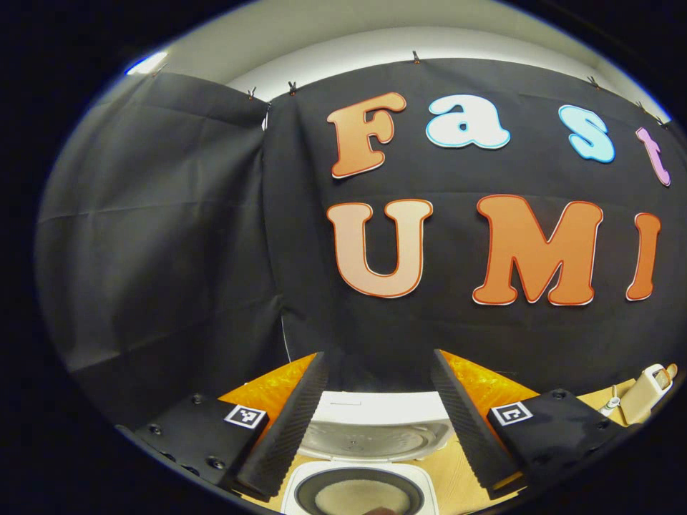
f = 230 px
**Now determine: pixel x=460, y=302 or pixel x=472, y=417, which is farther from the camera?**
Pixel x=460, y=302

**In this image, which is closer: pixel x=190, y=199 or pixel x=301, y=108?**
Pixel x=190, y=199

**Is pixel x=396, y=184 nearer the camera than pixel x=268, y=160, or is it the reverse?**
Pixel x=396, y=184

